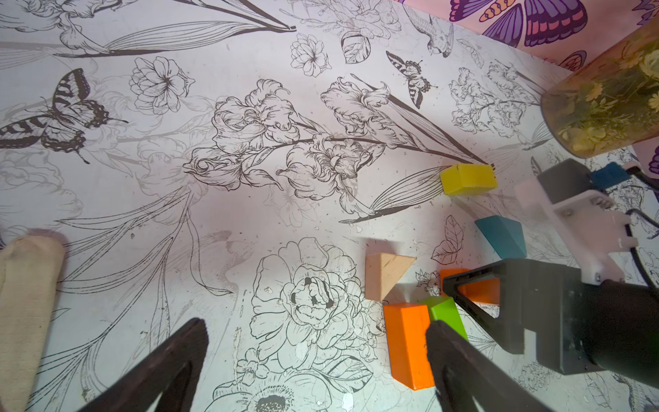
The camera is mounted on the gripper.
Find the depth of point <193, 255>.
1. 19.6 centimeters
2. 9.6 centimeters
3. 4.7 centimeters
1. 19.6 centimeters
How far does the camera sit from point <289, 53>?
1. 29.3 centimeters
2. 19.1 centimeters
1. 29.3 centimeters
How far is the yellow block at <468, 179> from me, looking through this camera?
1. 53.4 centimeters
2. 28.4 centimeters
2. 28.4 centimeters
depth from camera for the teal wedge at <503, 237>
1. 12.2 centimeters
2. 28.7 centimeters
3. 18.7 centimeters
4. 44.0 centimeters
2. 28.7 centimeters
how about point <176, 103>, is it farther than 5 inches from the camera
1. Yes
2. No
1. Yes
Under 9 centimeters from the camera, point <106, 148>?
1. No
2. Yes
1. No
